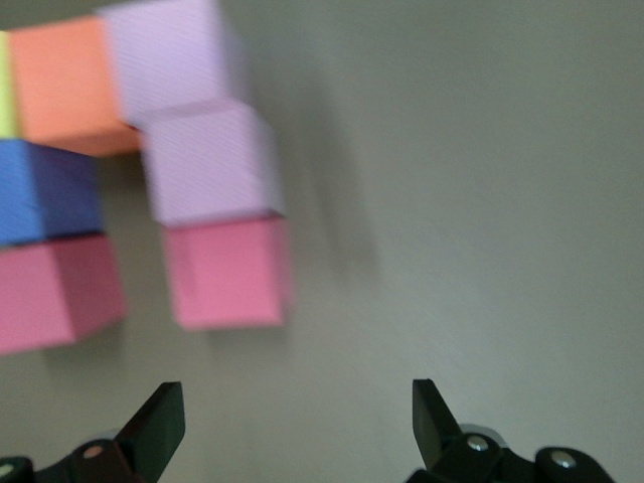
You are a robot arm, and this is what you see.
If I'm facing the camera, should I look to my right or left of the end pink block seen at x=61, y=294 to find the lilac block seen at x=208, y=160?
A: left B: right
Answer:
A
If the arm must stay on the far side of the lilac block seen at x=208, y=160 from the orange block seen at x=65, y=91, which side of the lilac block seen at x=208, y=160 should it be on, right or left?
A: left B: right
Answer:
B
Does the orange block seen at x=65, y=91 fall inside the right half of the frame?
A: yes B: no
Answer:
B
